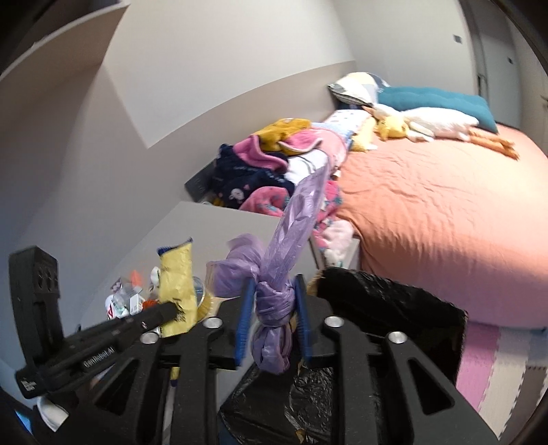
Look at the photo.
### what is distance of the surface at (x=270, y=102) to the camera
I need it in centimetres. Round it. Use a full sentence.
The distance between the lens and the surface at (x=270, y=102) is 91 cm.

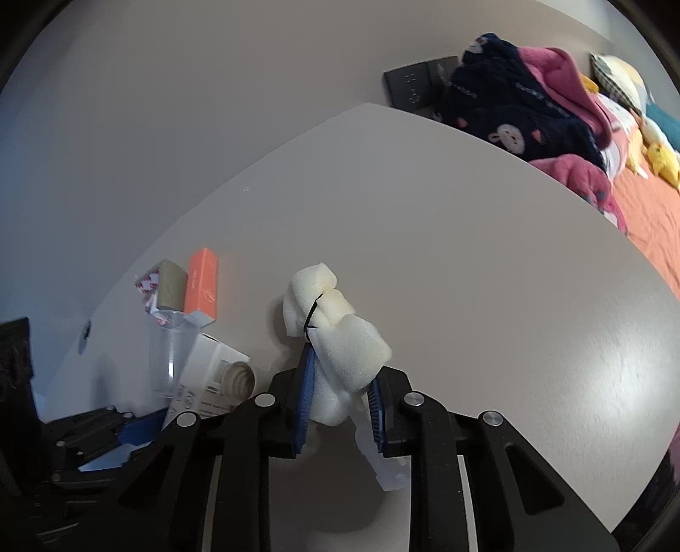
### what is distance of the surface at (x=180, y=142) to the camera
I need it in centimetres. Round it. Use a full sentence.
The distance between the lens and the surface at (x=180, y=142) is 23 cm.

